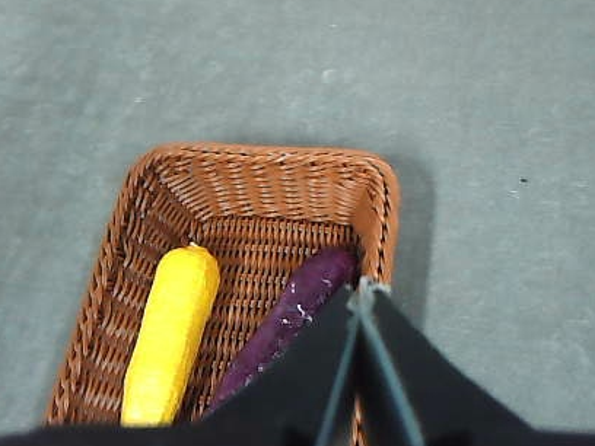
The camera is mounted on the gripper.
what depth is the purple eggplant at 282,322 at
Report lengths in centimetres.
42.1
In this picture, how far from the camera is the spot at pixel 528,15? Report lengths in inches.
21.6
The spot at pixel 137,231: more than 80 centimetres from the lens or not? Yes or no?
No
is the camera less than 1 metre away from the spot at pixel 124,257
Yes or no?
Yes
